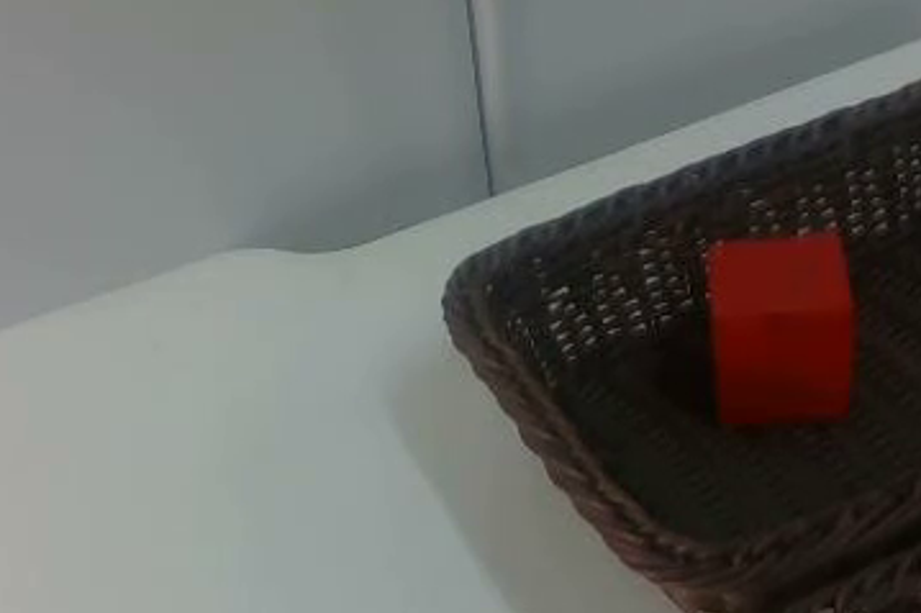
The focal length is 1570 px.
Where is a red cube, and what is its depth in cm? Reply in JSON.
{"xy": [778, 293], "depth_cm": 56.2}
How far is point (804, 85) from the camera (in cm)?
77.1
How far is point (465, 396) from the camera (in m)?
0.65
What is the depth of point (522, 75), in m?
0.73
